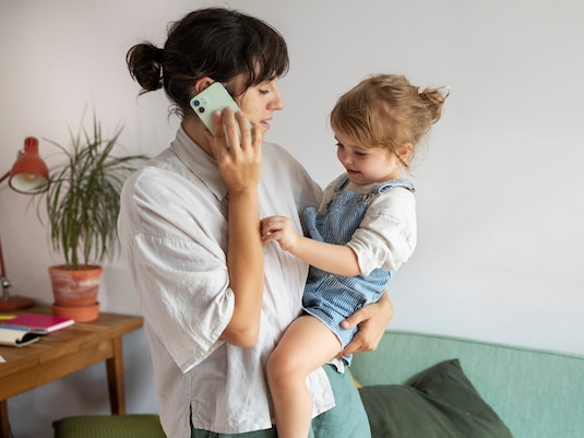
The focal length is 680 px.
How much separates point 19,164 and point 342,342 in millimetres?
1771

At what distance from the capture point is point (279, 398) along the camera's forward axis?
3.84 feet

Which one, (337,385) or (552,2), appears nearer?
(337,385)

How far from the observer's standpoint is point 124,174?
2.73 meters

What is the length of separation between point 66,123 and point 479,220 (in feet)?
5.67

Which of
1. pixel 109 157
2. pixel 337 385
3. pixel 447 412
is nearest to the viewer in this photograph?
pixel 337 385

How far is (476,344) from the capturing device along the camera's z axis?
224cm

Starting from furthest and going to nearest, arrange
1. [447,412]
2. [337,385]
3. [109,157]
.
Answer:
[109,157] > [447,412] > [337,385]

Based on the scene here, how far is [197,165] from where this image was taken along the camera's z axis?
1.24m

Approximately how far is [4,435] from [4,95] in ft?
4.72

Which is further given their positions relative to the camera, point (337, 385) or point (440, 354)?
point (440, 354)

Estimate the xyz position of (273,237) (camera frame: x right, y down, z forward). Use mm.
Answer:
(-32, 32, 1183)

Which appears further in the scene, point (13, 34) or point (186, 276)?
point (13, 34)

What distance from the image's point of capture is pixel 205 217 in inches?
46.7

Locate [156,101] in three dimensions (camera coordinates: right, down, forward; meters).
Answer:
(-0.53, -0.46, 2.67)

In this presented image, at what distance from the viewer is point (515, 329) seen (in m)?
2.24

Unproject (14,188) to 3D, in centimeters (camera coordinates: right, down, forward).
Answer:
(-106, -12, 261)

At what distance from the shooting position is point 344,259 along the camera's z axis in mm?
1268

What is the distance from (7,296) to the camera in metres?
2.86

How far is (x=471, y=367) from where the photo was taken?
2.20 metres

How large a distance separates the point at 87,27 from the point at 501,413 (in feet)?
6.99

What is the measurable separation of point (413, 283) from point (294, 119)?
0.72 m

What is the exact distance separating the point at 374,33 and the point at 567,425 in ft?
4.56
